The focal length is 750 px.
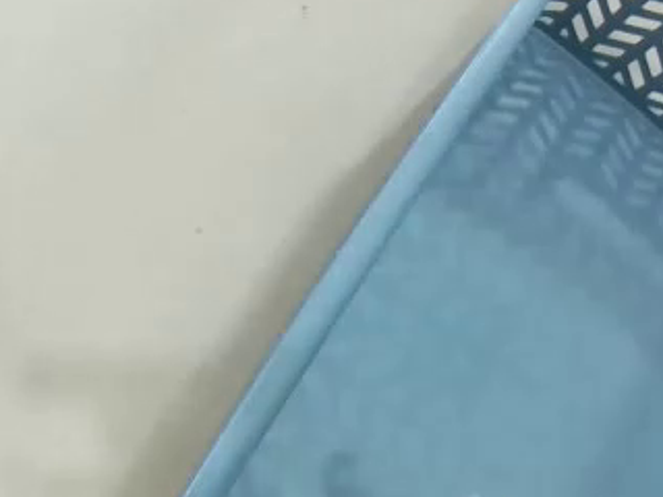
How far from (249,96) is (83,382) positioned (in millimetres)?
115

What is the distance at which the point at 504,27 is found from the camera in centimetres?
15.3

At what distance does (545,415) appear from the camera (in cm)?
26.4

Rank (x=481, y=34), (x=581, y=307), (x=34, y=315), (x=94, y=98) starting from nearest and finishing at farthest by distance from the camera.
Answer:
1. (x=34, y=315)
2. (x=94, y=98)
3. (x=581, y=307)
4. (x=481, y=34)

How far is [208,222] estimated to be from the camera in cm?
25.3

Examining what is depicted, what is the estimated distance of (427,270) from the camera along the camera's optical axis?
0.264m

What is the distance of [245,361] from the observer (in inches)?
9.68

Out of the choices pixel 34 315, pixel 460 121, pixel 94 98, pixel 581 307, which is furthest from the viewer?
pixel 581 307

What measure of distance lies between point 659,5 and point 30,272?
24.5 cm

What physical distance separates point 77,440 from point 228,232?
8.5 centimetres

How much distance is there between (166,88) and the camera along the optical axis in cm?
26.0

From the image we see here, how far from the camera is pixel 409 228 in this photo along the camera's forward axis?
0.265 metres

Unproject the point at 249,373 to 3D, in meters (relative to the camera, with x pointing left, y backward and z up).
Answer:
(0.027, -0.245, -0.041)

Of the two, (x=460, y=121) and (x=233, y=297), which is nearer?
(x=460, y=121)

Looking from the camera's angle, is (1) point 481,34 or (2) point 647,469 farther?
(1) point 481,34

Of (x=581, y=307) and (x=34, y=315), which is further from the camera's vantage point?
(x=581, y=307)

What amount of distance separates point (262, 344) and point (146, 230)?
55 millimetres

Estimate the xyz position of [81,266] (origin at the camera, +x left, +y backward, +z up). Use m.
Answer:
(0.082, -0.239, -0.004)

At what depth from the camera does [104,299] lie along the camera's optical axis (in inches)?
9.39

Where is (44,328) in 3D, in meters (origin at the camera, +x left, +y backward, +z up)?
(0.093, -0.231, -0.024)

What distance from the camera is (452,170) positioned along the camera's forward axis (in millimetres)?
274

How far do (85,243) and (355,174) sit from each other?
98 millimetres
